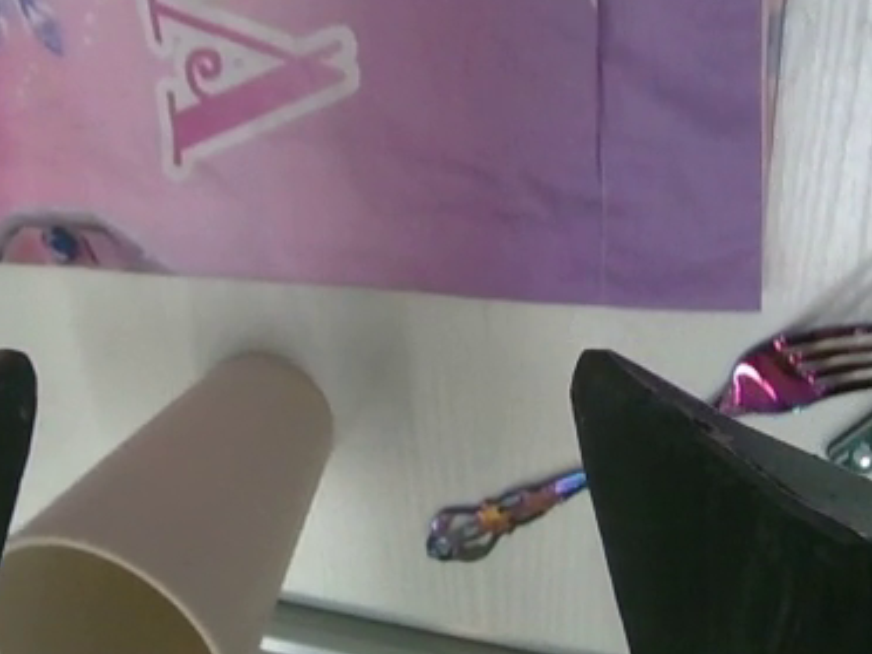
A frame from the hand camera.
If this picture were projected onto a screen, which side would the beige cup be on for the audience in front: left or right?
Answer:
left
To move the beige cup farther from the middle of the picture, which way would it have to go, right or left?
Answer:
left
